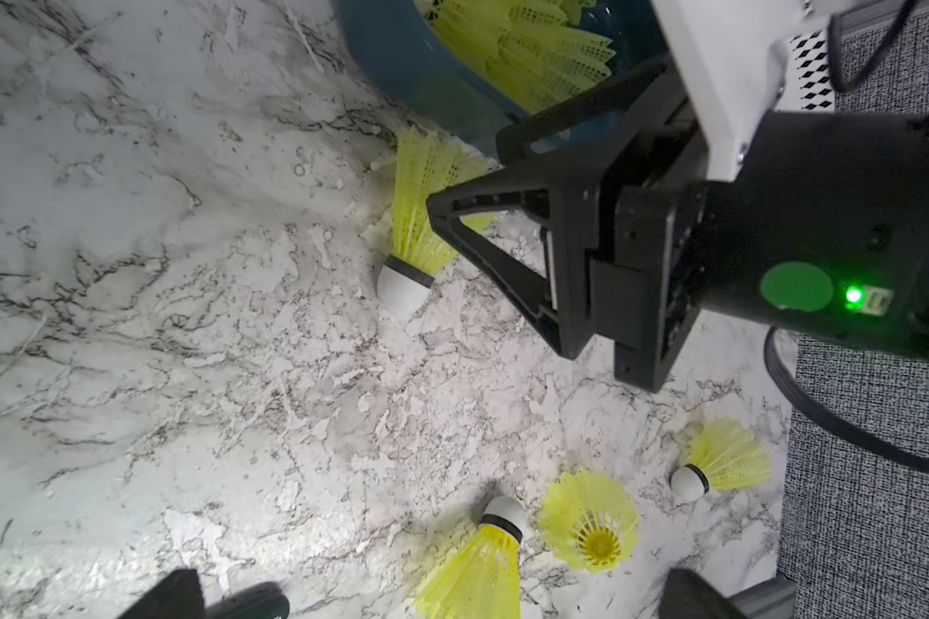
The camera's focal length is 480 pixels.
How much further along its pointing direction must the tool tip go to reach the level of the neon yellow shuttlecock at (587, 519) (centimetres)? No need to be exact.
That'd be 18 centimetres.
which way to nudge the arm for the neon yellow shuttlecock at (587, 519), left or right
It's right for the neon yellow shuttlecock at (587, 519).
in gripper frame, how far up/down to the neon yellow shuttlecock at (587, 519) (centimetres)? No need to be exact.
Go 18 centimetres down.
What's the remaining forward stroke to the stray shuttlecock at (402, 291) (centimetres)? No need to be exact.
Roughly 15 centimetres.
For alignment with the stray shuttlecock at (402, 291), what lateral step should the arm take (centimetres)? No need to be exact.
Approximately 1 centimetre to the left.
